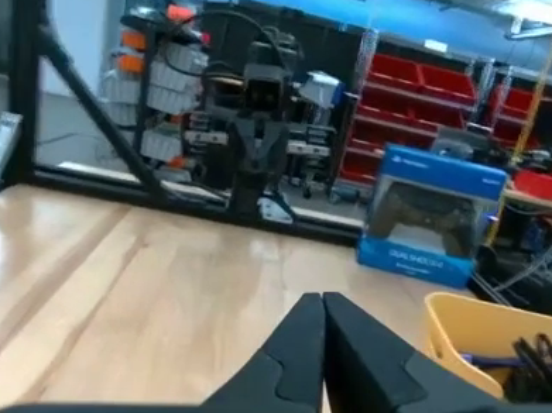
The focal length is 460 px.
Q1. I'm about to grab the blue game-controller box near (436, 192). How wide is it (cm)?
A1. 17.3 centimeters

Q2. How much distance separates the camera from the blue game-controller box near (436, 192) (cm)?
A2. 65.9 centimeters

